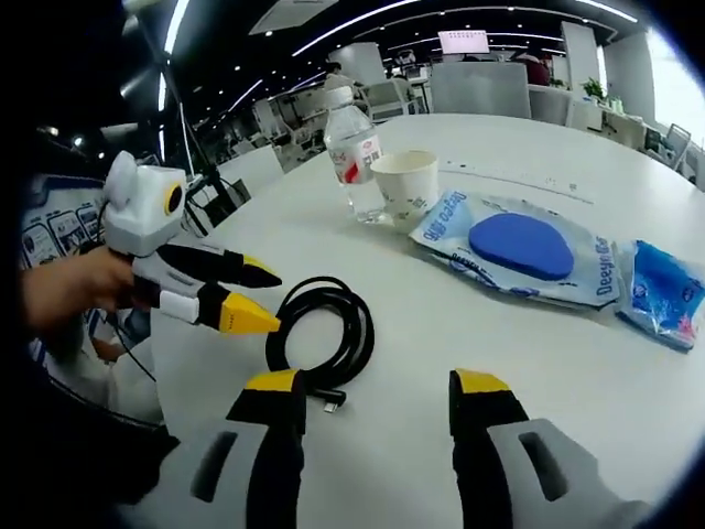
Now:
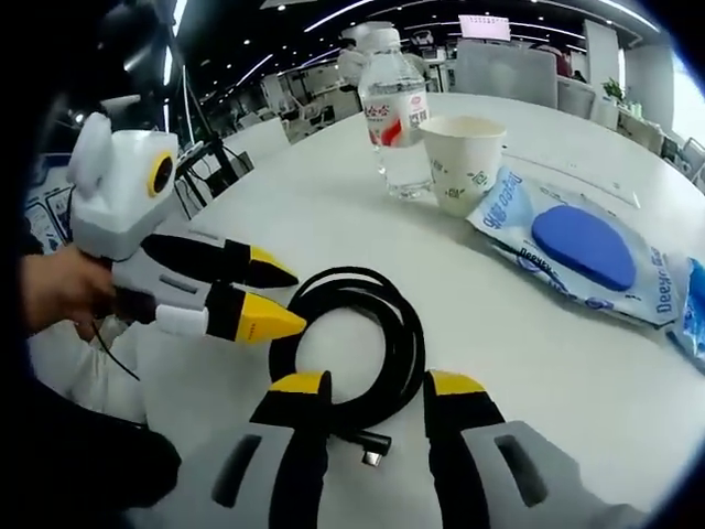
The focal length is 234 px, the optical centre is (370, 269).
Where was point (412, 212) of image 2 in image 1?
[372, 233]
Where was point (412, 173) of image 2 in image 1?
[371, 202]
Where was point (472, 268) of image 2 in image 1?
[414, 273]
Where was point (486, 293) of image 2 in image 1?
[423, 291]
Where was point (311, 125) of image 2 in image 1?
[302, 149]
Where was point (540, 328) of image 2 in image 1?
[468, 316]
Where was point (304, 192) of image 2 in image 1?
[291, 220]
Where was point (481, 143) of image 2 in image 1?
[417, 175]
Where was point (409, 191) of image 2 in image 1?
[372, 216]
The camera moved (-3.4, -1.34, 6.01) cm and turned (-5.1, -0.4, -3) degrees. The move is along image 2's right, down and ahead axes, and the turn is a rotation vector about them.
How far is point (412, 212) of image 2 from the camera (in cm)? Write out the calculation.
Same point in image 1: (372, 233)
Lens distortion: small
Corrected for the turn = (372, 233) rotated by (5.1, 0.4, 3) degrees = (376, 212)
Parallax in x = 376 - 412 = -36 px
Pixels from centre = 376 - 370 = 6 px
Depth = (focal length * move right - pixels from centre * move ahead) / parallax = (234 * (-3.4) - 6 * 6.01) / (-36) = (-795.6 - 36.06) / (-36) = -831.66 / (-36) = 23.1 cm
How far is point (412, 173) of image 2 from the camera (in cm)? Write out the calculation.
Same point in image 1: (371, 202)
Lens distortion: too large to triangulate
Estimated depth ≈ 22.5 cm
